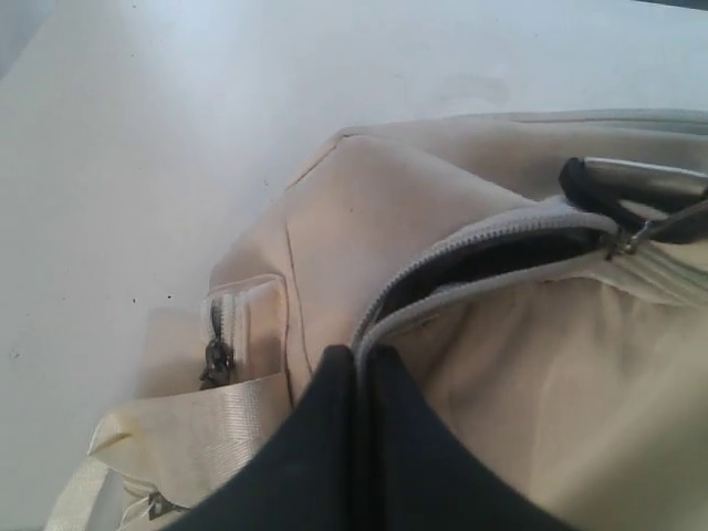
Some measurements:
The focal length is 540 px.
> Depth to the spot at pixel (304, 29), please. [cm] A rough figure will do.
approximately 55 cm
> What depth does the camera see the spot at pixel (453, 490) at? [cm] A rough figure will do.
approximately 7 cm
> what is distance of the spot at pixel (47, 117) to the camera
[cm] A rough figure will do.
approximately 51 cm
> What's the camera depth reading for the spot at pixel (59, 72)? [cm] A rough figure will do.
approximately 54 cm
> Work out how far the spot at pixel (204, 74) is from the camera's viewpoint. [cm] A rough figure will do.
approximately 53 cm
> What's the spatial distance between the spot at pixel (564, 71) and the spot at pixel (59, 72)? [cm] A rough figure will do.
approximately 48 cm
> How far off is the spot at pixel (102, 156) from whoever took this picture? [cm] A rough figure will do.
approximately 48 cm
